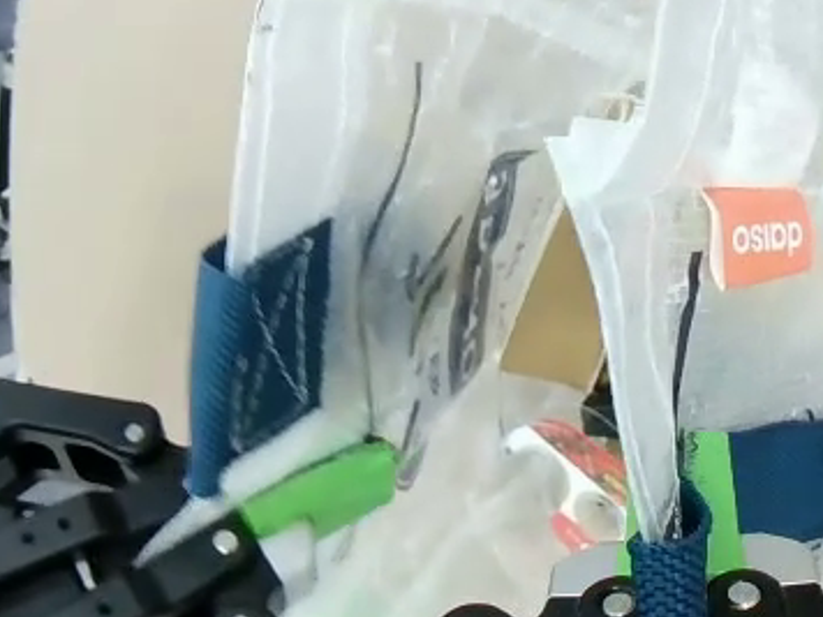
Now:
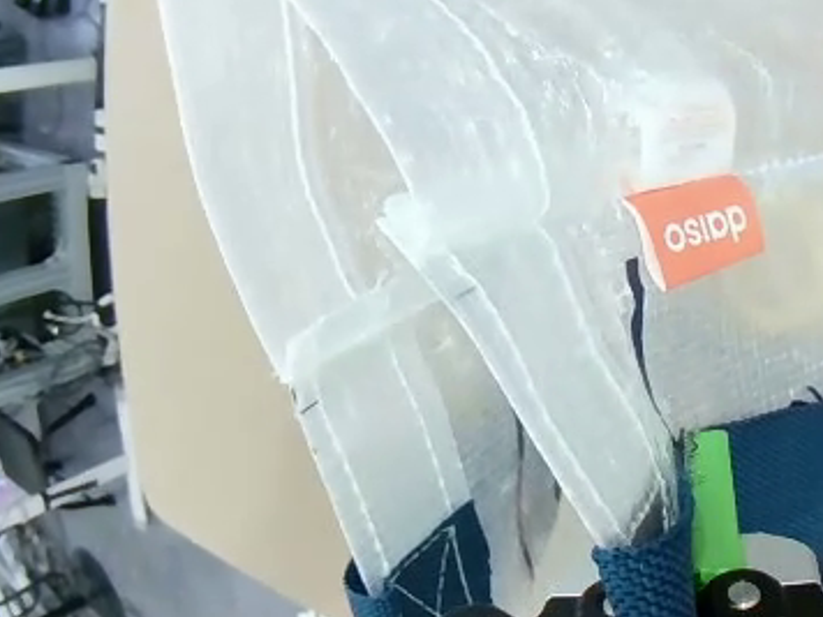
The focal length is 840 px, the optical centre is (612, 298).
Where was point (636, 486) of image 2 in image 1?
moved
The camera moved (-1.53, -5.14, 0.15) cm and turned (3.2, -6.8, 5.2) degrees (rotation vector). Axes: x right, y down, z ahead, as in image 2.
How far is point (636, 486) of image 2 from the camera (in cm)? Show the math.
Same point in image 1: it moved, so can't triangulate
Depth ~ 11.2 cm
